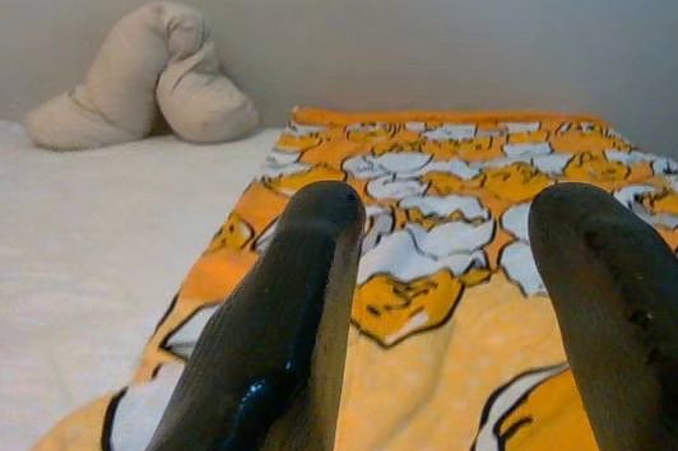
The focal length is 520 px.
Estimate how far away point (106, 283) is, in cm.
57.4
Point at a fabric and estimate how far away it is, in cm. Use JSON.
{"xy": [159, 46], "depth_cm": 107.5}
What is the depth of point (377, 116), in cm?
123.9
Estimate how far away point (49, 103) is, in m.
1.073
